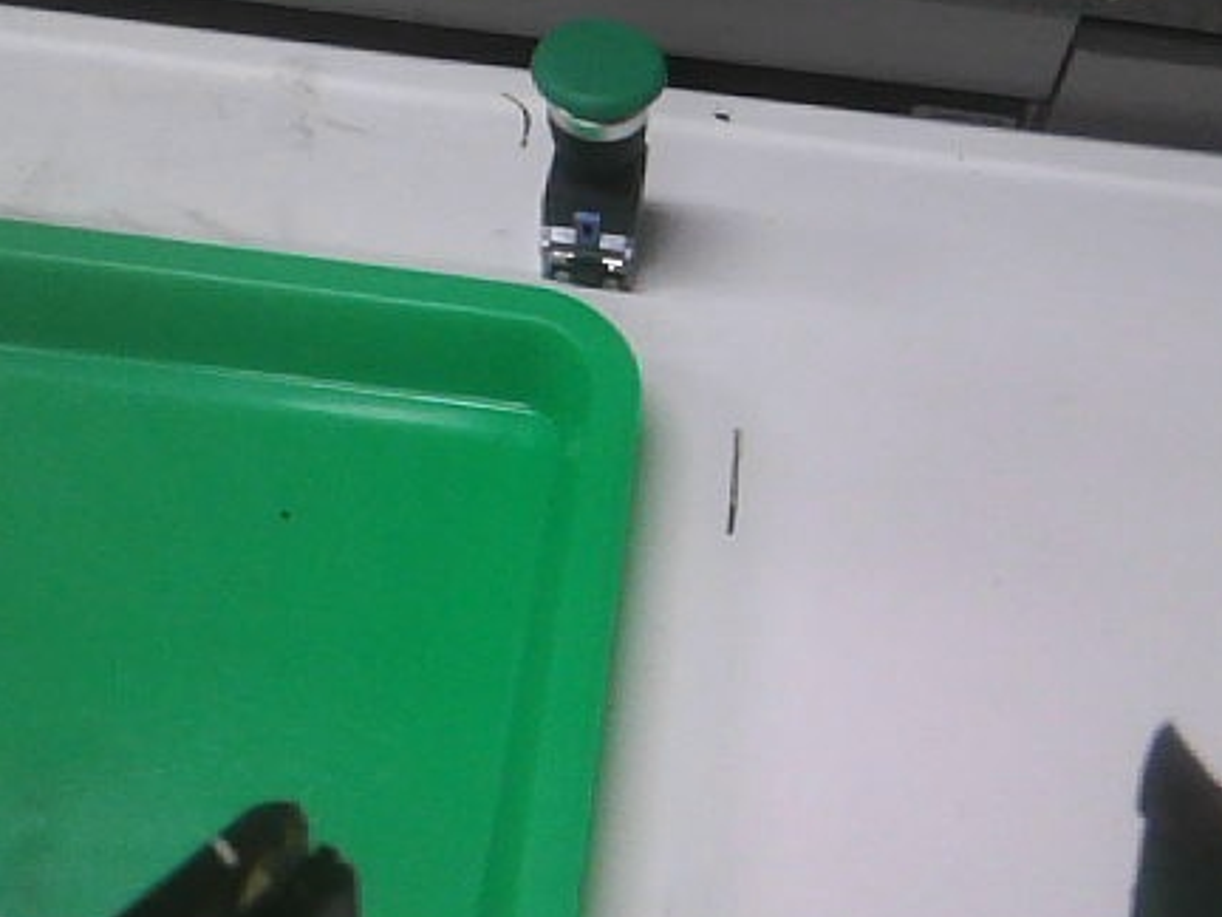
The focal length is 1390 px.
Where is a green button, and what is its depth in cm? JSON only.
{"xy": [598, 72], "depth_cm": 39.2}
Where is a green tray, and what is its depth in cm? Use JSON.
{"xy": [190, 530], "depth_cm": 38.0}
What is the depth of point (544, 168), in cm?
47.4
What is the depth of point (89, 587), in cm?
36.8
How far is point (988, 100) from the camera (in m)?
0.512
